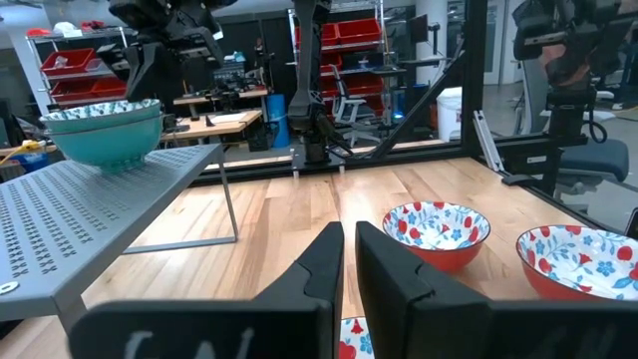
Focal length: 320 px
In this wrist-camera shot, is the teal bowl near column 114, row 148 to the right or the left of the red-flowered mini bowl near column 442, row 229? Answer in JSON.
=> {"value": "left"}
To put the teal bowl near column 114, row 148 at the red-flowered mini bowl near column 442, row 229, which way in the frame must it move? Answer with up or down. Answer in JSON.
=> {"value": "down"}
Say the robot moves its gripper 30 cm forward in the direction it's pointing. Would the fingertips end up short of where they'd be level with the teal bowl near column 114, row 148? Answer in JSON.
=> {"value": false}
